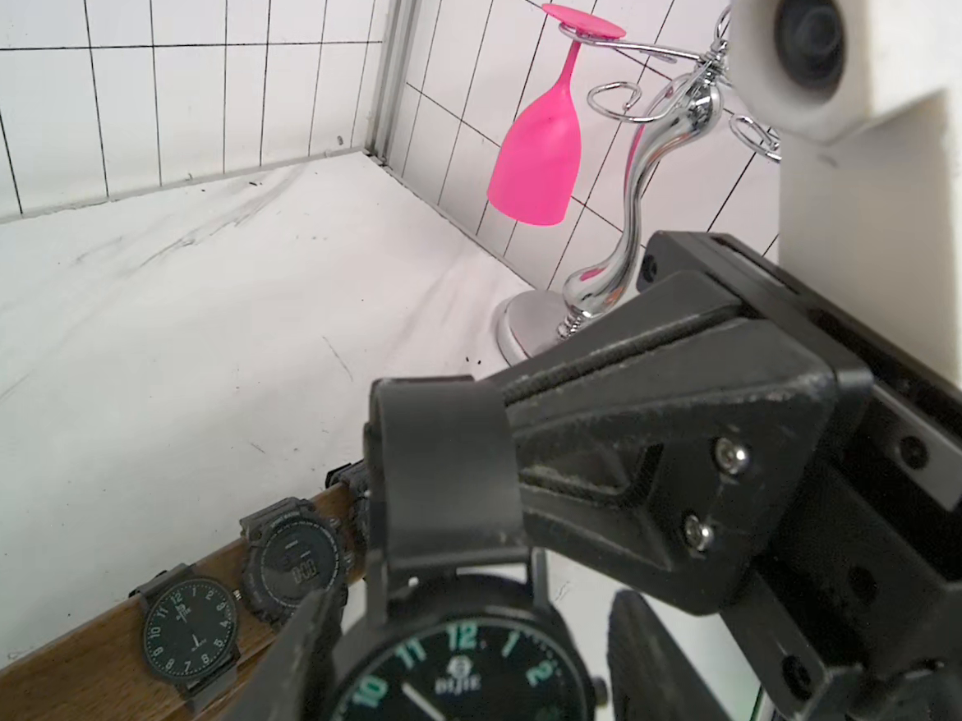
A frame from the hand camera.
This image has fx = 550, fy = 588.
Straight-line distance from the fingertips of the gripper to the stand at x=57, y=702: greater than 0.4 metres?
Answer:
No
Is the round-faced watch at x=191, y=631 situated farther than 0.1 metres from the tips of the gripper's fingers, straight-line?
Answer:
Yes
